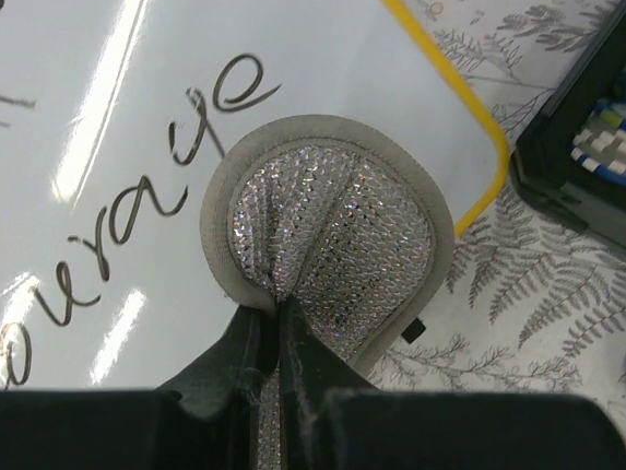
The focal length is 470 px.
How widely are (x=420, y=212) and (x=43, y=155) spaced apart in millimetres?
148

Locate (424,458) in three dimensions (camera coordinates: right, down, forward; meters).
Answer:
(0.007, 0.015, 0.031)

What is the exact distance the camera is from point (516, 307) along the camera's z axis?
256 millimetres

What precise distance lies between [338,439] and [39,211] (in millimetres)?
195

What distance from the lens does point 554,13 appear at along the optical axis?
0.280 metres

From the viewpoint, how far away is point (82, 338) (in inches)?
8.19

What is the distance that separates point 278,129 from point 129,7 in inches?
4.00

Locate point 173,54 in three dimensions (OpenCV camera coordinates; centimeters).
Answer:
(-5.6, -7.2, 18.5)

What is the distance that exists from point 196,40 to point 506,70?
18.3cm

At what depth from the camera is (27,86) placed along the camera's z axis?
17.4 centimetres

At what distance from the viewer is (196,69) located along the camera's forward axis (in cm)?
18.9

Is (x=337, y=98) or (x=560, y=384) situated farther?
(x=560, y=384)

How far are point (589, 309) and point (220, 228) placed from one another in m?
0.209

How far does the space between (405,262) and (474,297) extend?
141mm

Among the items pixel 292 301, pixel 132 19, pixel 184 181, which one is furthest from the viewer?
pixel 184 181

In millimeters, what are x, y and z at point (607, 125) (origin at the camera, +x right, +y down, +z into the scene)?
(123, -46, 209)

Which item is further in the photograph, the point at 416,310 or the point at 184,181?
the point at 184,181

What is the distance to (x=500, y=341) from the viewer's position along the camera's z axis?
25.5 cm

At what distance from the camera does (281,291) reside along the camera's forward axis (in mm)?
129

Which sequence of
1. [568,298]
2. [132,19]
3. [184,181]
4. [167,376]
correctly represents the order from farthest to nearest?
[568,298]
[167,376]
[184,181]
[132,19]

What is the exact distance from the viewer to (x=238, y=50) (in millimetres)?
192

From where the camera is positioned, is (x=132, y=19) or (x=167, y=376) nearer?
(x=132, y=19)

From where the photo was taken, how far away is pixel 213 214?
12.2 cm
